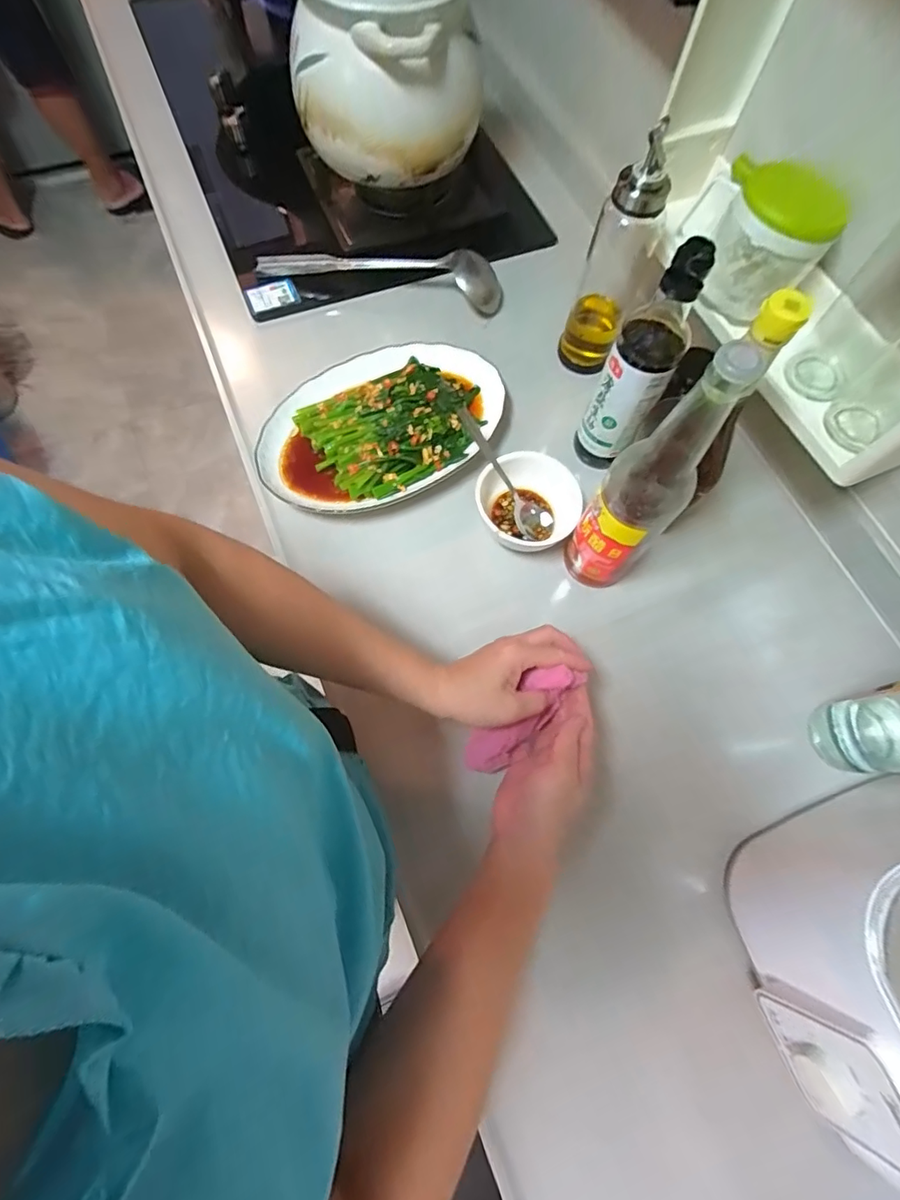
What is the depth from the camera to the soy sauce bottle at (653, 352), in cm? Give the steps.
Opposite edges: (708, 239), (585, 463)
Actual span parallel to the image plane ≈ 25.1 cm
Apparent span = √((708 - 585)² + (463 - 239)²) = 256 px
Focal length ≈ 500 px
Distance = focal length × actual span / apparent span = 500 × 25.1 / 256 = 49.0 cm
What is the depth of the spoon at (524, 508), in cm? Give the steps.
Opposite edges: (445, 380), (537, 541)
Actual span parallel to the image plane ≈ 20.9 cm
Apparent span = √((537 - 445)² + (541 - 380)²) = 185 px
Distance = focal length × actual span / apparent span = 500 × 20.9 / 185 = 56.5 cm
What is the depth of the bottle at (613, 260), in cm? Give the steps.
Opposite edges: (667, 116), (585, 374)
Actual span parallel to the image plane ≈ 29.6 cm
Apparent span = √((667 - 585)² + (374 - 116)²) = 271 px
Distance = focal length × actual span / apparent span = 500 × 29.6 / 271 = 54.6 cm
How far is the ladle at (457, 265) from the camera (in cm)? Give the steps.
Opposite edges: (259, 257), (501, 302)
Actual span parallel to the image plane ≈ 32.4 cm
Apparent span = √((501 - 259)² + (302 - 257)²) = 246 px
Distance = focal length × actual span / apparent span = 500 × 32.4 / 246 = 65.9 cm
